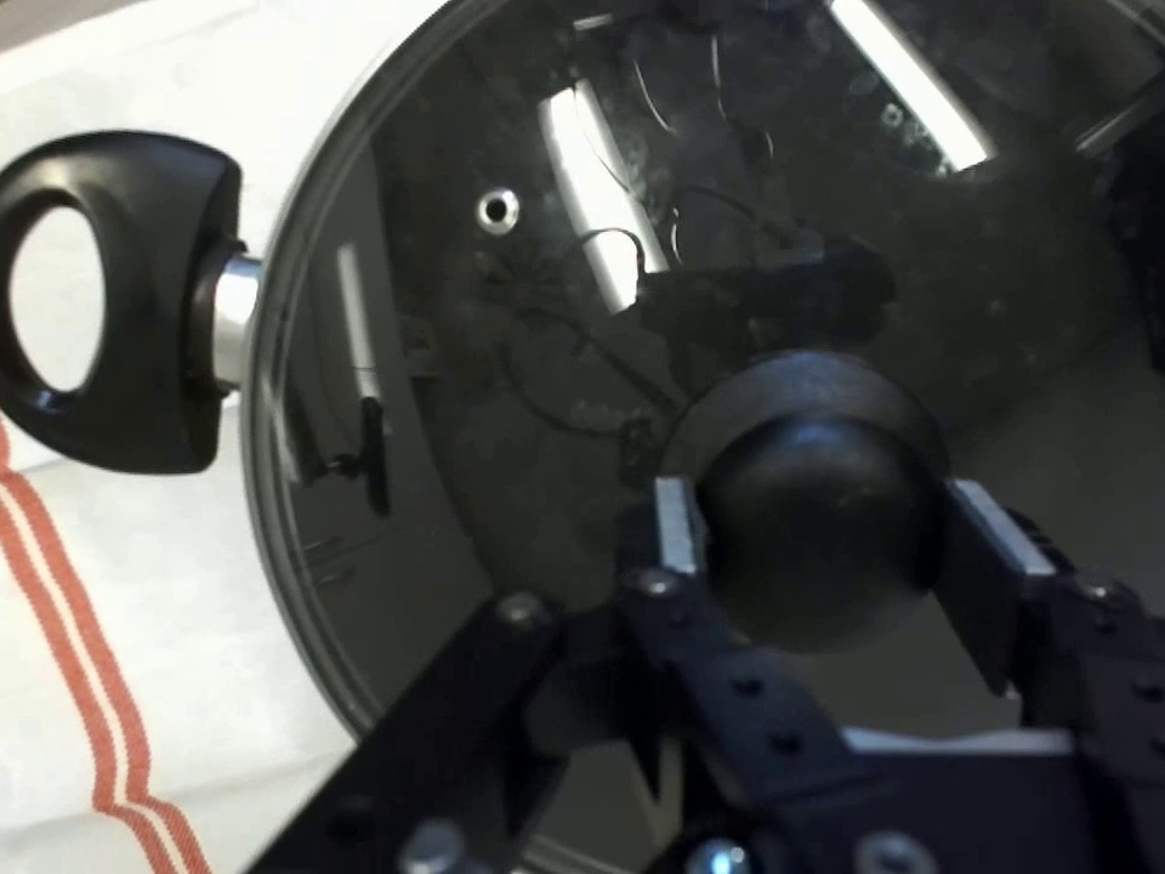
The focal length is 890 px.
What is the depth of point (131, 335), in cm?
20.8
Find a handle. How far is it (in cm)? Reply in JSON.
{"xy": [148, 183], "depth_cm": 20.1}
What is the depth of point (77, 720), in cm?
35.5
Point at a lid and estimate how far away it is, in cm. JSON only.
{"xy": [984, 192], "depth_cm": 18.5}
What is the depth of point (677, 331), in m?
0.19
